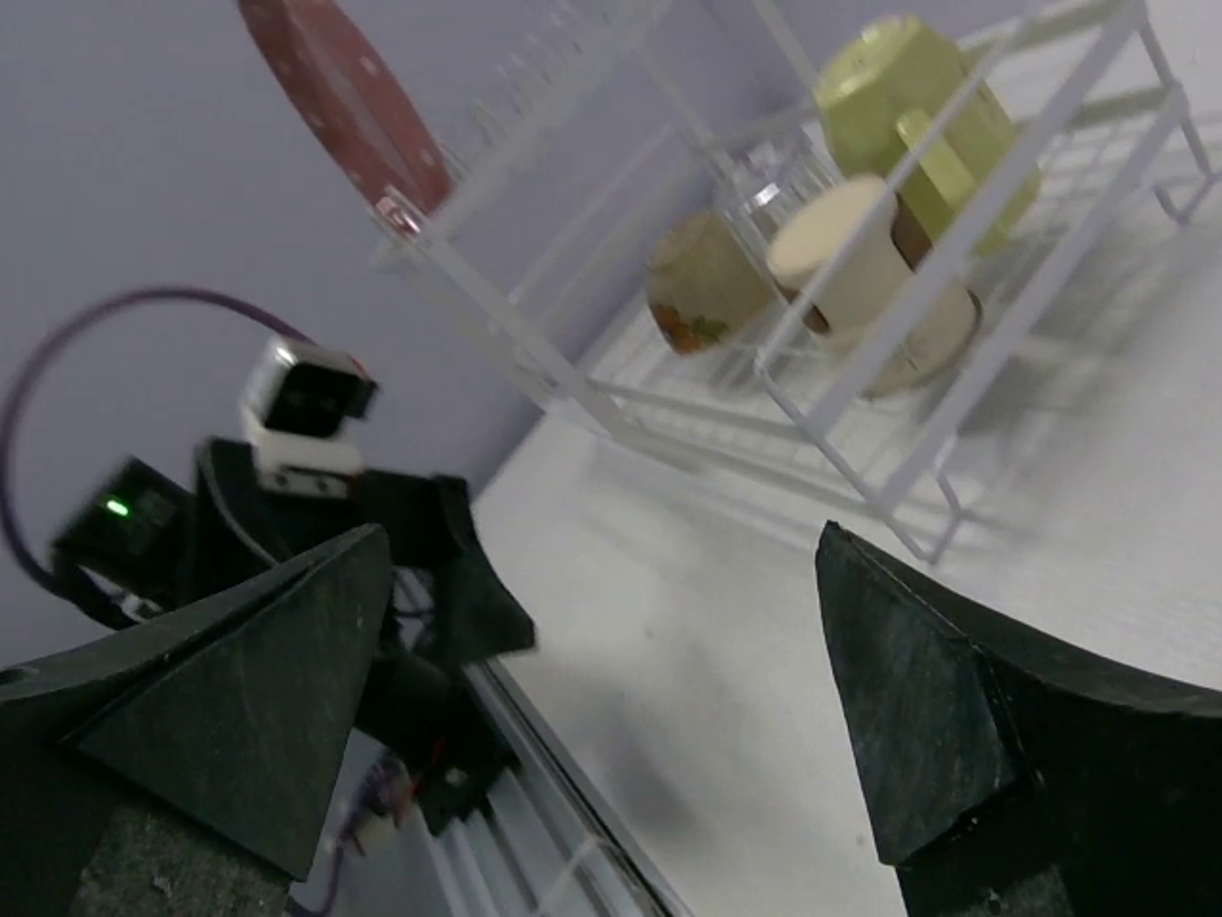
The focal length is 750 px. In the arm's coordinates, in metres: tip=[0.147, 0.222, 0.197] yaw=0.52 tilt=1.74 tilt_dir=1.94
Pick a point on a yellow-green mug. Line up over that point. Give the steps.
Yellow-green mug: pixel (881, 94)
Spot straight below the gripper: (1031, 886)
Error right in the image ≈ 0.111 m (measured parallel to the ground, though from here the point appears left of the landing spot)
Error up in the image ≈ 0.282 m
Image right, in the arm's axes = (cos(yaw), sin(yaw)) = (cos(0.52), sin(0.52)) = (0.868, 0.497)
Image up, in the arm's axes = (-sin(yaw), cos(yaw)) = (-0.497, 0.868)
Move = error right × image right + error up × image up = 0.111 × (0.868, 0.497) + 0.282 × (-0.497, 0.868) = (-0.044, 0.300) m
Goal = tip + move = (0.147, 0.222) + (-0.044, 0.300) = (0.103, 0.522) m
Length of the move = √((-0.044)² + 0.300²) = 0.303 m
Lined up before moving (within 0.02 m)? 0.303 ≥ 0.02, so no
